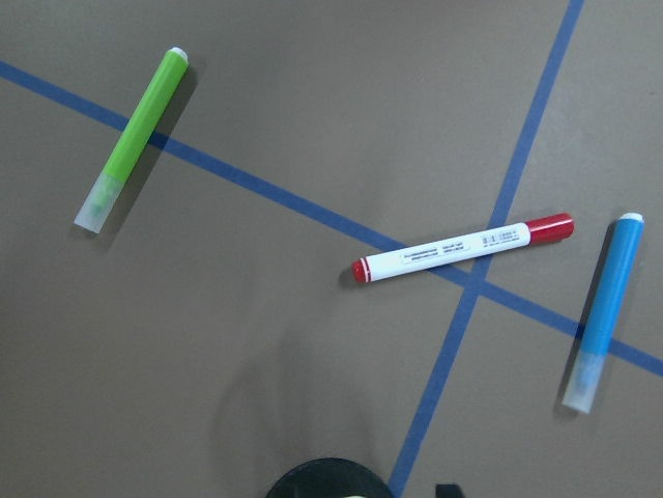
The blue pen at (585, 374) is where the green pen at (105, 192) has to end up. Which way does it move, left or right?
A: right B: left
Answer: A
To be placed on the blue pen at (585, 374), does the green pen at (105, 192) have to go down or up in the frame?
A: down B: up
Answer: A
